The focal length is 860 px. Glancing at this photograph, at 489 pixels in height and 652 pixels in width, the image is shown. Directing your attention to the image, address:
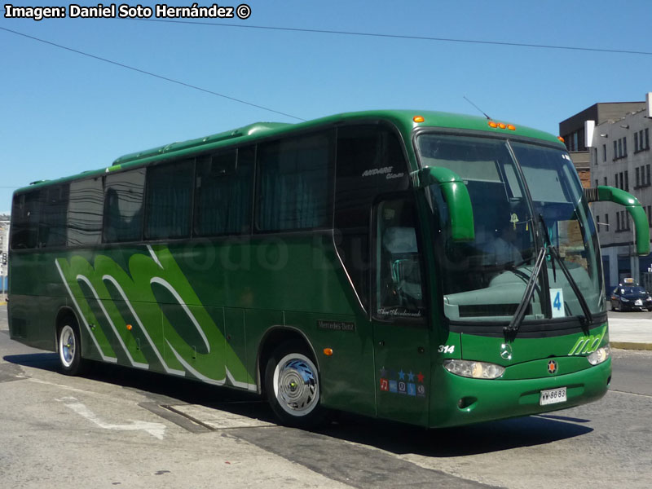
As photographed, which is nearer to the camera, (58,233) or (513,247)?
(513,247)

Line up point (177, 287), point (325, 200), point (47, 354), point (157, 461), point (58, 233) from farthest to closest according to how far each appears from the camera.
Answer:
point (47, 354) → point (58, 233) → point (177, 287) → point (325, 200) → point (157, 461)

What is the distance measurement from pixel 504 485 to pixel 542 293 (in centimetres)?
201

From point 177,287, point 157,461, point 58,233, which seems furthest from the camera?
point 58,233

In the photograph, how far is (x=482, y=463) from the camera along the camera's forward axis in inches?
301

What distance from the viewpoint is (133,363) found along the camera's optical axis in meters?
12.9

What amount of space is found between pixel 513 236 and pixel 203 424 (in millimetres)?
4079

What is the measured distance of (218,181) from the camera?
1091 centimetres

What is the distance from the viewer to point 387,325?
26.9 ft

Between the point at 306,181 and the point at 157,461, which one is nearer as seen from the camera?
the point at 157,461

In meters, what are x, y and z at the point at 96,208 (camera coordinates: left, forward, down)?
(3.70, 13.81, -0.59)

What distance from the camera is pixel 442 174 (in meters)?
7.36

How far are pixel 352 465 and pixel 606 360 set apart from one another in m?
2.99

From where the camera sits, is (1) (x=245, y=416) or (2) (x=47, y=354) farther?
(2) (x=47, y=354)

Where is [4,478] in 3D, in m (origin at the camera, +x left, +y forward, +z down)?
(2.54, 6.77, 1.85)

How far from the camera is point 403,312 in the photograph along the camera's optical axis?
8.02 meters

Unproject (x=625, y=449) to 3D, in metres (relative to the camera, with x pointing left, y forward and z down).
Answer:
(-2.83, 8.09, 1.94)

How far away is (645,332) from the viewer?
24.2m

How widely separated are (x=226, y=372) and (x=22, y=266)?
747 cm

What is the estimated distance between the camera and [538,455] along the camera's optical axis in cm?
792

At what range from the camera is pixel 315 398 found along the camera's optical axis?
9.25 m

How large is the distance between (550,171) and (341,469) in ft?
12.1

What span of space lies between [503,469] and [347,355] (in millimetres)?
2016
